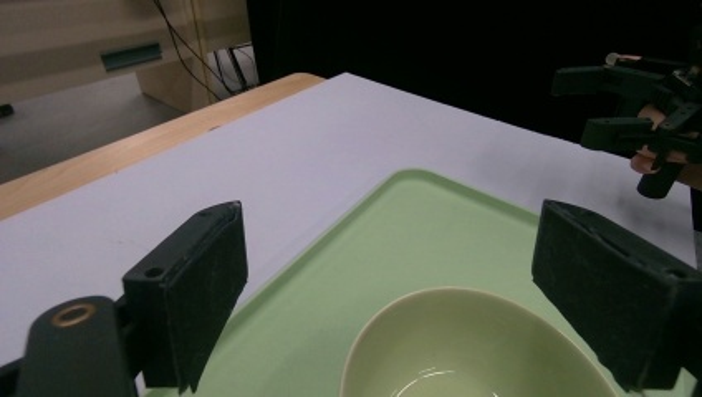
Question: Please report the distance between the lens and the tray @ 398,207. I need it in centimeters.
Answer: 34.3cm

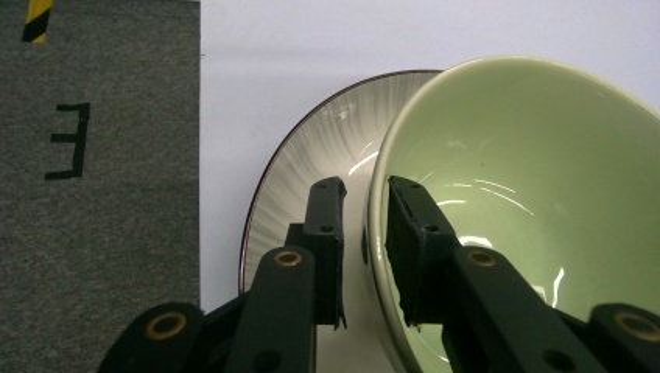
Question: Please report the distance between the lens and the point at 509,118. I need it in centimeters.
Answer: 12.7cm

